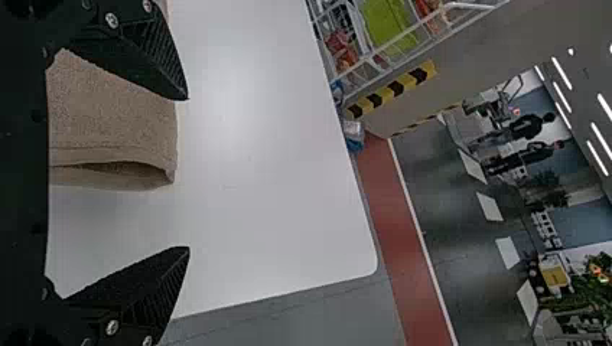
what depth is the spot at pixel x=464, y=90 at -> about 267.1 centimetres
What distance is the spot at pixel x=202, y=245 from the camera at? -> about 33.1 centimetres
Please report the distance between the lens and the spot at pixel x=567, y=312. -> about 673.0 centimetres
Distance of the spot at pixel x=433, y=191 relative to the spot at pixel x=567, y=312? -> about 549.6 centimetres
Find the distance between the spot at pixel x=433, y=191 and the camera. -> about 411.7 centimetres
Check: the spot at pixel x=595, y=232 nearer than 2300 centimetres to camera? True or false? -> true
